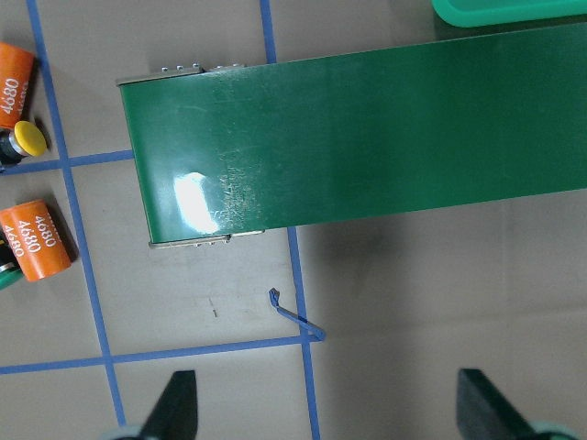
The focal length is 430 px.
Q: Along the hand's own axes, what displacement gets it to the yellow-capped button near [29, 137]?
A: left 292 mm / up 112 mm / forward 293 mm
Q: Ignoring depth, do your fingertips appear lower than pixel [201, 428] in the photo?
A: nope
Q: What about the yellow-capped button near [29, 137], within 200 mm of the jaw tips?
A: nope
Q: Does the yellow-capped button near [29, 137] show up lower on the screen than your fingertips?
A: nope
